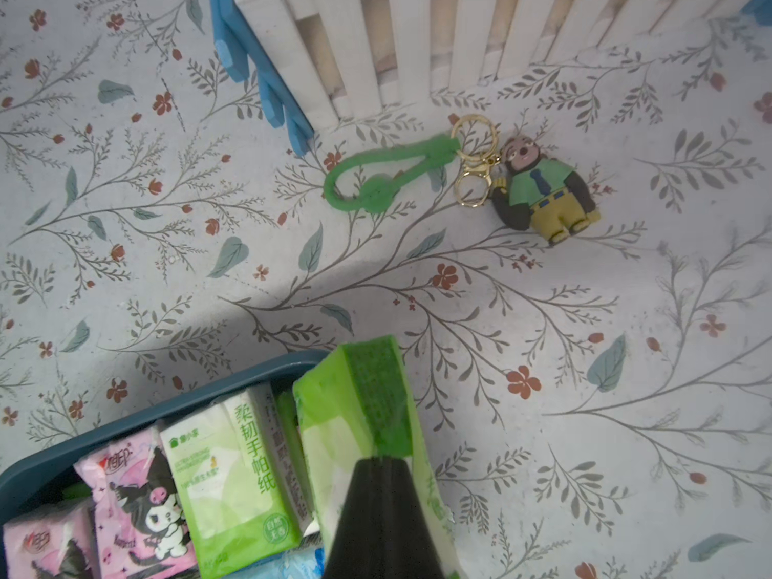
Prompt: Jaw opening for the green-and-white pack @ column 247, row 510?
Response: 5.5 centimetres

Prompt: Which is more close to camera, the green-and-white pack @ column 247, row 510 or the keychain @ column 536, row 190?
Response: The green-and-white pack

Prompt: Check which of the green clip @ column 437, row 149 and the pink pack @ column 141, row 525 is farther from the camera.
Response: The green clip

